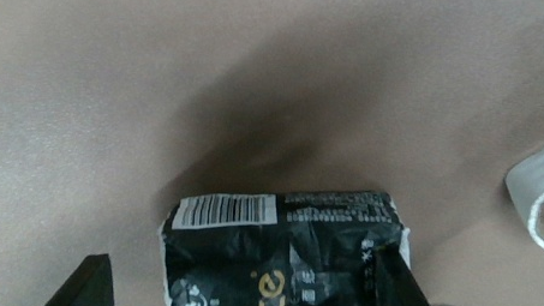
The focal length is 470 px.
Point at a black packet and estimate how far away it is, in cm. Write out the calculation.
Position in the image: (269, 273)
Opposite edges: (166, 287), (374, 280)
Size in pixels = sqrt((374 - 166)**2 + (287 - 280)**2) = 208 px
Physical size ~ 6.3 cm
Depth = focal length * physical size / size in pixels = 470 * 6.3 / 208 = 14.2 cm
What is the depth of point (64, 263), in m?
0.178
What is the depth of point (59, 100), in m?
0.160
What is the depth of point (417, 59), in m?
0.147
